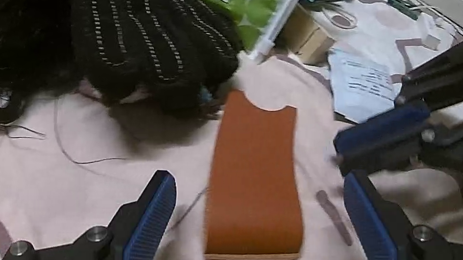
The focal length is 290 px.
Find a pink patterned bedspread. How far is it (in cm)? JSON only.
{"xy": [93, 168], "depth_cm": 13.7}
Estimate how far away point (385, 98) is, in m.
0.222
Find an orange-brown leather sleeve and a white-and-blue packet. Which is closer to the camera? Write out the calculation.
Orange-brown leather sleeve: pixel (255, 177), depth ≈ 13.7 cm
White-and-blue packet: pixel (365, 78), depth ≈ 23.3 cm
Compare the depths: 13.7 < 23.3
Answer: orange-brown leather sleeve
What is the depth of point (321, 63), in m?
0.255
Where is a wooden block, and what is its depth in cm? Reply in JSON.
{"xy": [309, 38], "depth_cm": 24.7}
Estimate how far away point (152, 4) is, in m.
0.167
